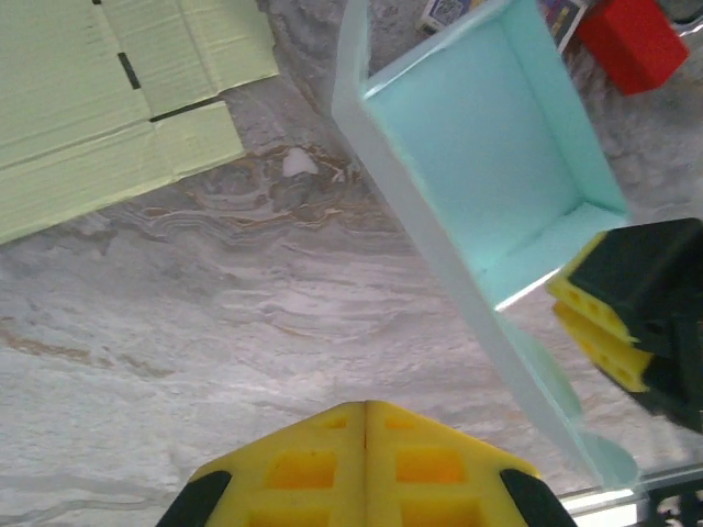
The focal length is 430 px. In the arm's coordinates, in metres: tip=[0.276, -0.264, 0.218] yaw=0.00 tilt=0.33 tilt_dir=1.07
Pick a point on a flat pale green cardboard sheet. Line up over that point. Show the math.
Flat pale green cardboard sheet: at (100, 99)
Spot straight below the gripper: (314, 271)
Gap right in the picture ≈ -0.120 m
Gap up in the picture ≈ 0.107 m
Picture right, in the arm's axes = (cos(yaw), sin(yaw)) = (cos(0.00), sin(0.00)) = (1.000, 0.000)
Picture up, in the arm's axes = (-sin(yaw), cos(yaw)) = (0.000, 1.000)
Move = gap right * picture right + gap up * picture up = -0.120 * (1.000, 0.000) + 0.107 * (0.000, 1.000) = (-0.120, 0.107) m
Goal = tip + move = (0.276, -0.264) + (-0.120, 0.107) = (0.156, -0.157) m
Length of the move = sqrt((-0.120)^2 + 0.107^2) = 0.161 m
Lined up before moving (within 0.02 m)? 0.161 >= 0.02, so no
